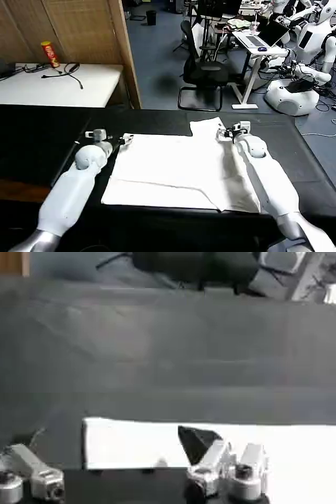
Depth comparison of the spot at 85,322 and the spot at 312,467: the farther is the spot at 85,322.
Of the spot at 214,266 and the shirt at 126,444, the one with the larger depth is the spot at 214,266.
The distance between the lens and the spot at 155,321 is 36.7 cm.
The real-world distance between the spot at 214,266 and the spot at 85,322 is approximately 125.5 cm.
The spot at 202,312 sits 40.3 cm from the camera.
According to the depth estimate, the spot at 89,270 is 226.3 cm from the camera.
